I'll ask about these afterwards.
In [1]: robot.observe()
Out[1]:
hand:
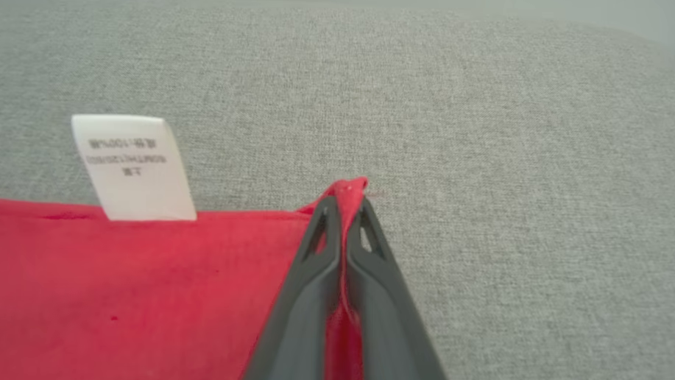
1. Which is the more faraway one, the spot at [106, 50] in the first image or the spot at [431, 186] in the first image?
the spot at [106, 50] in the first image
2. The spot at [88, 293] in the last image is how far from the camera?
111 millimetres
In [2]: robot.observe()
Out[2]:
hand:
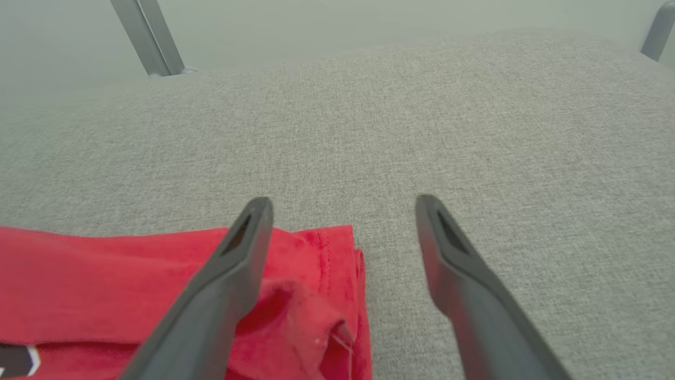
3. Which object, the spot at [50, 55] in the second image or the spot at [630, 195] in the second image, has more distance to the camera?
the spot at [50, 55] in the second image
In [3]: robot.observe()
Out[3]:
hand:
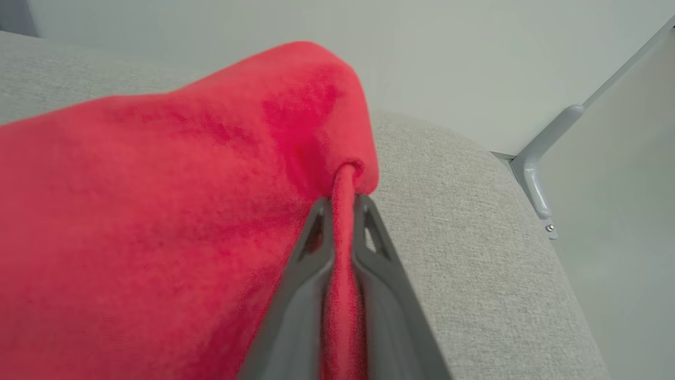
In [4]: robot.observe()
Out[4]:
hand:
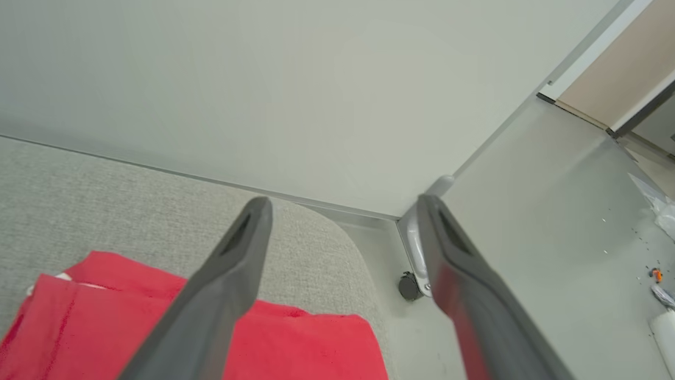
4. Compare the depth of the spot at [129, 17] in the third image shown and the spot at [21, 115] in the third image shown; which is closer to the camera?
the spot at [21, 115] in the third image shown
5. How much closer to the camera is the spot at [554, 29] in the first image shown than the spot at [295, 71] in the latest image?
300 millimetres
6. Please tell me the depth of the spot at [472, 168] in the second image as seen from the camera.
212 millimetres
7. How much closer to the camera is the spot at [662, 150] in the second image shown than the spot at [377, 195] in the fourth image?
603 millimetres
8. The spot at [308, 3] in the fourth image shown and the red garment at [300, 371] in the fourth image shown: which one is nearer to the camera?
the red garment at [300, 371] in the fourth image shown
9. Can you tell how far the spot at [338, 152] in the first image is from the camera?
160 millimetres
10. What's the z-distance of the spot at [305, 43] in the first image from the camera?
207 millimetres
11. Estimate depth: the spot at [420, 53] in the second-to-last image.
549 millimetres
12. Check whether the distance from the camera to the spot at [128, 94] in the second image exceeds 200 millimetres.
yes
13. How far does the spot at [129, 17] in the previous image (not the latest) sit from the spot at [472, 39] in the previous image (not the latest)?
489 millimetres
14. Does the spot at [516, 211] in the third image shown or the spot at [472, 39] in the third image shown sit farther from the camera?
the spot at [472, 39] in the third image shown
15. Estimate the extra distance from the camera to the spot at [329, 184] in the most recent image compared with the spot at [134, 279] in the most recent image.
572 millimetres
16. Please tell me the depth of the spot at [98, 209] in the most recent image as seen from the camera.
231 millimetres
